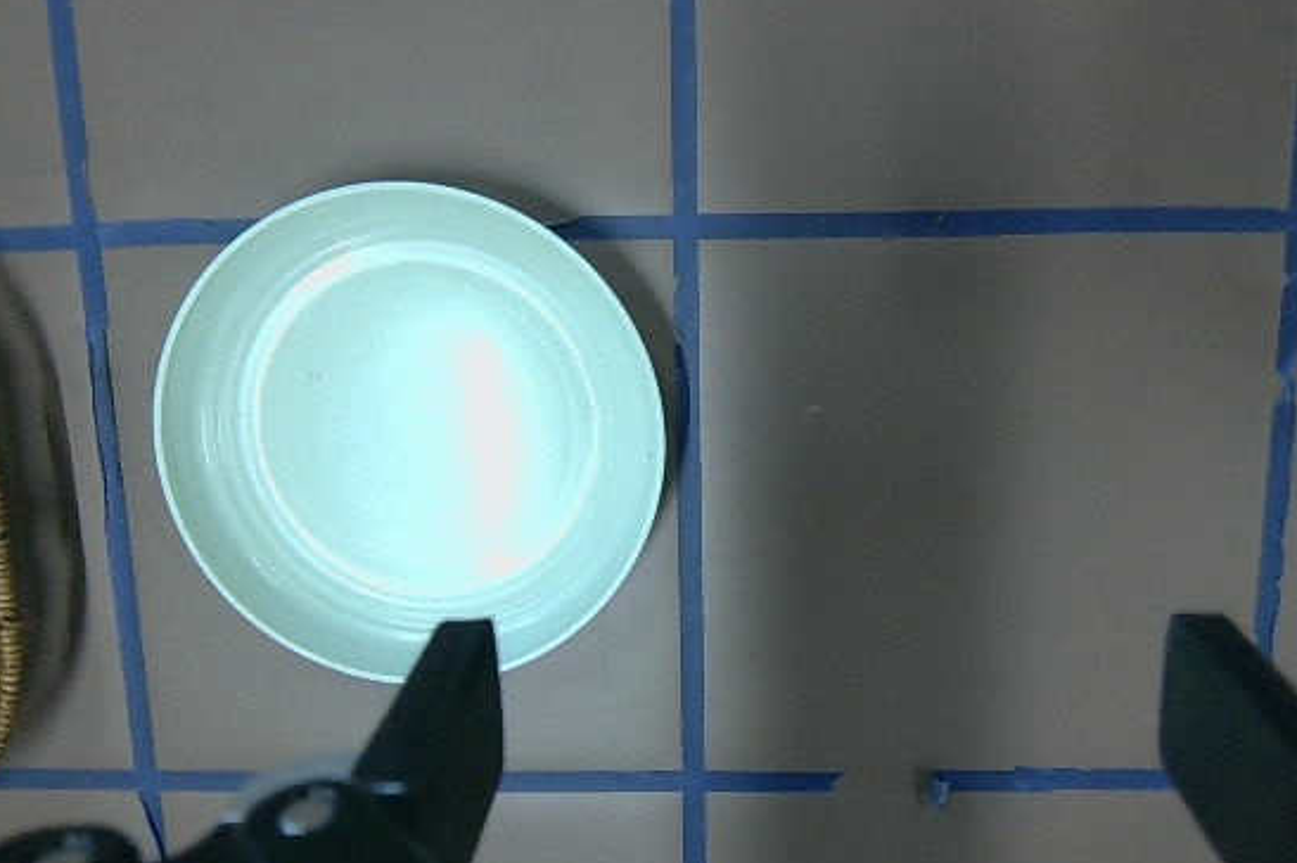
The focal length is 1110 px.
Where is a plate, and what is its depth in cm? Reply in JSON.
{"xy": [411, 435], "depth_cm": 44.4}
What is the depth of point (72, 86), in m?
0.43
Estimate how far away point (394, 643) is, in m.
0.45
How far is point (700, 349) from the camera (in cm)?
44.1
